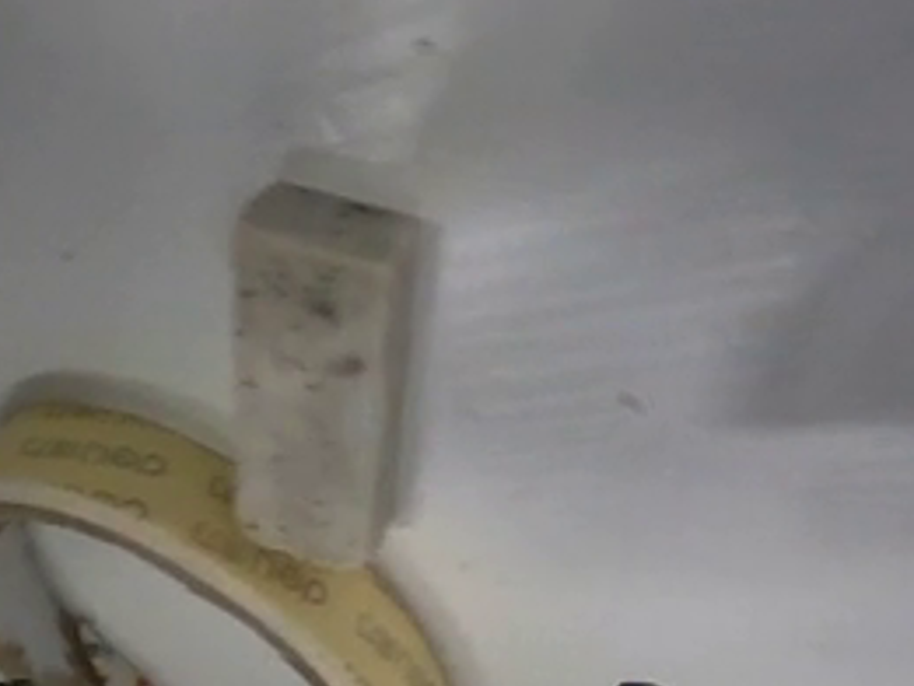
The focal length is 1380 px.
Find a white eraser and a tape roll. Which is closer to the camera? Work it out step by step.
White eraser: pixel (334, 358), depth ≈ 17.2 cm
Tape roll: pixel (204, 638), depth ≈ 24.3 cm
Compare the depths: 17.2 < 24.3
Closer to the camera: white eraser
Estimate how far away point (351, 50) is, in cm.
15.5
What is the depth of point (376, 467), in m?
0.185
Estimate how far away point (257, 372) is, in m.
0.179
